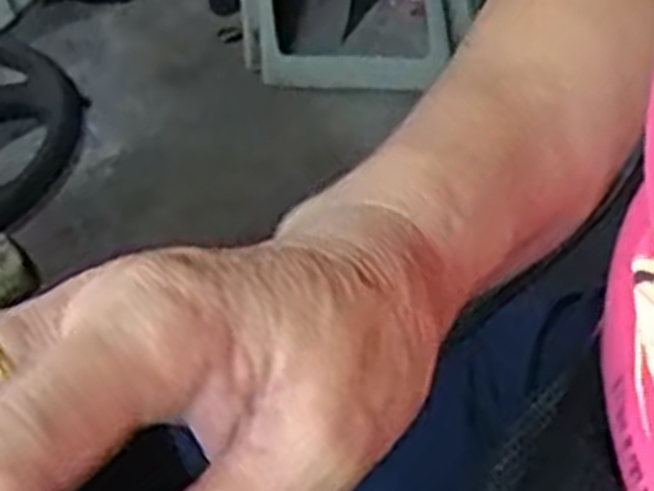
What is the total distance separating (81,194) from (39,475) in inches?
53.76

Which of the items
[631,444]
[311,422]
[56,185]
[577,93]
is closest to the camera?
[311,422]

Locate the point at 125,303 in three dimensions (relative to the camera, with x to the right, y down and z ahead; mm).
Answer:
(-38, 11, 221)

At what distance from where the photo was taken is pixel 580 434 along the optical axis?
1.069 ft

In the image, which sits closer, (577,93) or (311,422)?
(311,422)

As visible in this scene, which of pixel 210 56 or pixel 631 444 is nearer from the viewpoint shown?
pixel 631 444

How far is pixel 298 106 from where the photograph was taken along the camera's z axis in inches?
61.34

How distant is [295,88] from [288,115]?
42 mm

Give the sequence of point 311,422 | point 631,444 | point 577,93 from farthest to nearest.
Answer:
point 577,93 > point 631,444 > point 311,422

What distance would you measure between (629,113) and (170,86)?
1.337 m

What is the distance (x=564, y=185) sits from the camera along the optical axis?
1.057 feet

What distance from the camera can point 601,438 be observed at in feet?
1.050

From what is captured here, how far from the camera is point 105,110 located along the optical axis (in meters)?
1.610

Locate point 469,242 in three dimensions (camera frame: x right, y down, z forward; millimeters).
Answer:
(37, -1, 290)

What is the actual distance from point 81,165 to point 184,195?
15.3 centimetres

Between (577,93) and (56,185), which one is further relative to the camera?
(56,185)

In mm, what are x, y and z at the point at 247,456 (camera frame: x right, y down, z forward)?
(-15, 42, 231)

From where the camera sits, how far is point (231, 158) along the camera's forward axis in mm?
1535

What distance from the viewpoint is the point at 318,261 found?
0.248 metres

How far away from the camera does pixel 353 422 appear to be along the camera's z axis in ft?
0.774

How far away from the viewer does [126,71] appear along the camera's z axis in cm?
163.5

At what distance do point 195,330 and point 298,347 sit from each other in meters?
0.022

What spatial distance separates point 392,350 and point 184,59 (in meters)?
1.444
